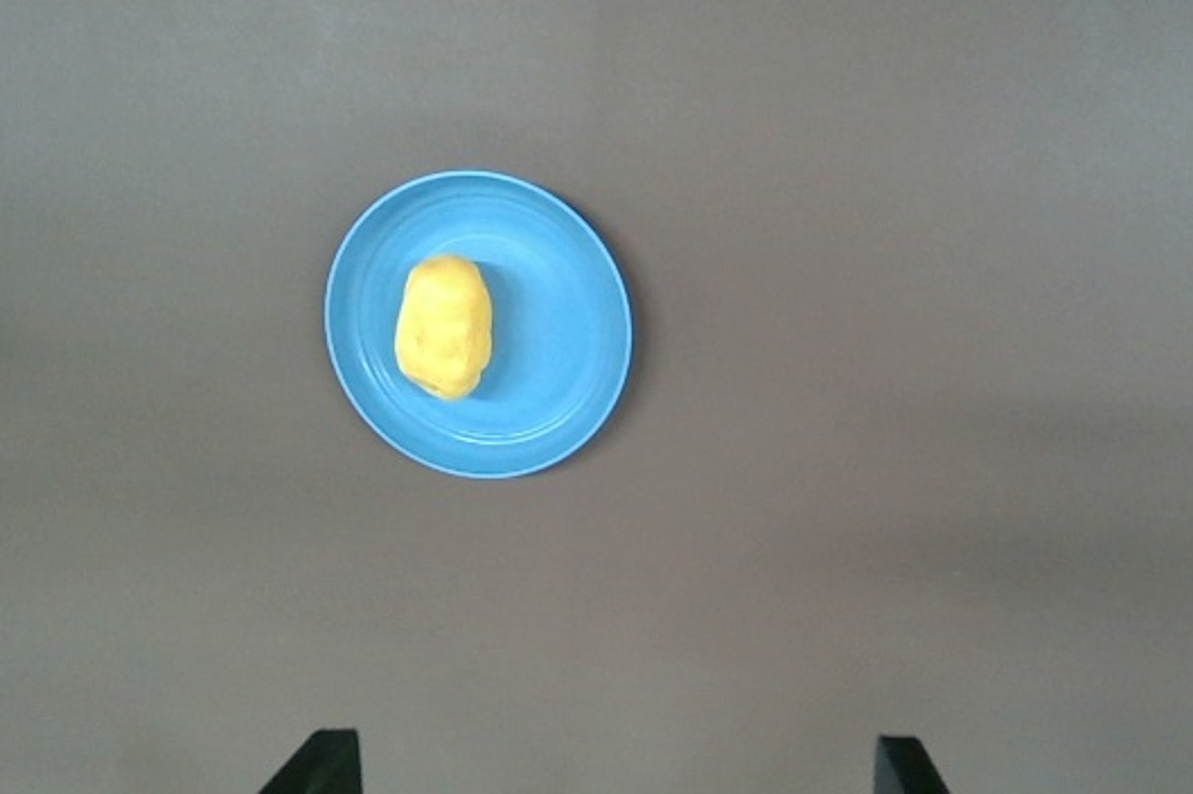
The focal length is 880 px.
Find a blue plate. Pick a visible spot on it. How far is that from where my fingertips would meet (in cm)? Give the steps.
Where the fingertips would meet: pixel (627, 754), depth ≈ 16.4 cm
Blue plate: pixel (551, 386), depth ≈ 58.5 cm
Ahead = object depth - fingertip depth = 58.5 - 16.4 = 42.1 cm
Right of the fingertips ≈ -7.8 cm
Down from the fingertips ≈ -9.3 cm
Straight-line distance = √(ahead² + right² + down²) = √(42.1² + (-7.8)² + (-9.3)²) = 43.8 cm
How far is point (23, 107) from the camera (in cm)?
55.3
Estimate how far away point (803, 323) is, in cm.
57.0
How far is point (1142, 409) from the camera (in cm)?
57.6
